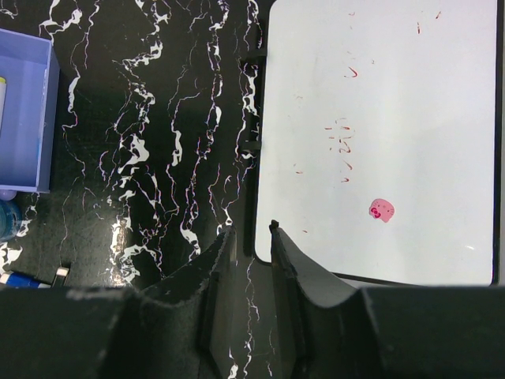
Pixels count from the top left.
Which half of the photo should I crop off to keep the part of the white board @ (387, 80), left or right?
Answer:
Left
Should a rope on the white board @ (387, 80) be pulled rightwards to centre it in the frame?
Answer:
No
Swinging the camera left or right would put the purple bin @ (28, 63) closer to the centre of view. Which is it?
Answer:
Left
